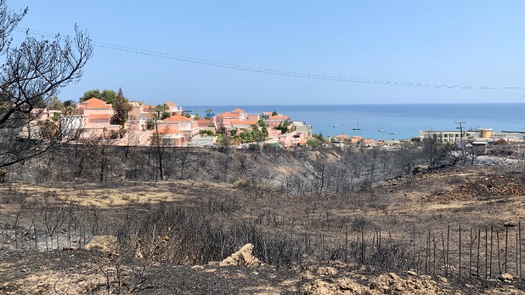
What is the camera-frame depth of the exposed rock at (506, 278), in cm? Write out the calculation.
Edges: (498, 277), (513, 279)
Real span parallel to the image plane ≈ 27.4 cm
Span in pixels = sqrt((513 - 498)^2 + (279 - 277)^2) = 15 px
Focal length ≈ 450 px
Distance from the camera = focal length * real span / span in pixels = 450 * 27.4 / 15 = 822.0 cm
